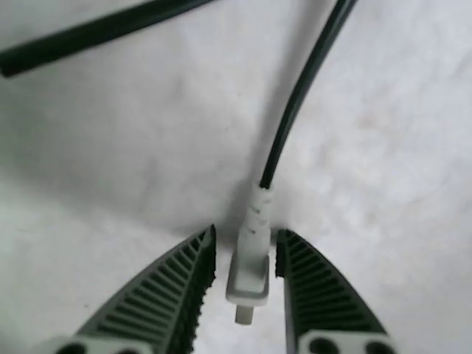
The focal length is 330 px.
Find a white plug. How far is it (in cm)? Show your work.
Position in the image: (248, 279)
Edges: (244, 324), (257, 185)
Span in pixels = √((257 − 244)² + (324 − 185)²) = 140 px
Actual span ≈ 5.5 cm
Depth = focal length × actual span / span in pixels = 330 × 5.5 / 140 = 13.0 cm
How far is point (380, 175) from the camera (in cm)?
12.6
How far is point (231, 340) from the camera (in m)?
0.185
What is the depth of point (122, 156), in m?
0.127
